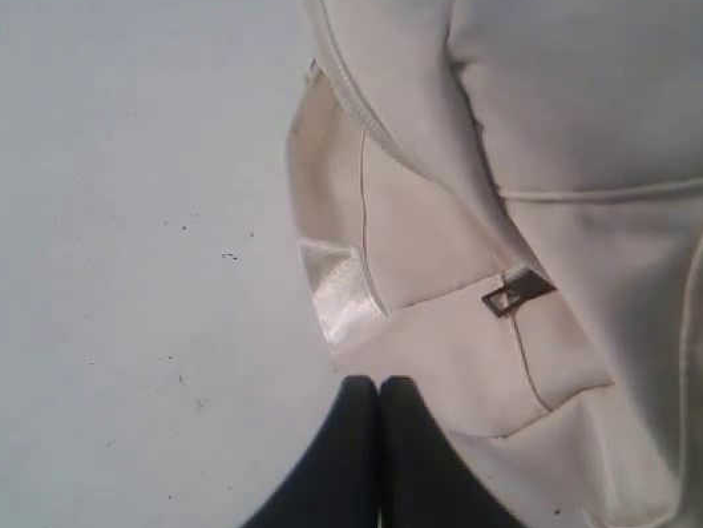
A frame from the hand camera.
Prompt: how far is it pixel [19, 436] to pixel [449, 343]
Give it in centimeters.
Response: 16.4 centimeters

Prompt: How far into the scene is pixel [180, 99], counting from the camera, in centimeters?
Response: 39.4 centimeters

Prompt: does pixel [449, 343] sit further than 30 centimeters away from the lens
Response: No

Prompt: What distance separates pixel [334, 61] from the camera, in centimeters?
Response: 16.0 centimeters

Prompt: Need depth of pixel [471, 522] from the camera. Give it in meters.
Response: 0.073 meters

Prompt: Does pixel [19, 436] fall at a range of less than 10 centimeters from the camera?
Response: No

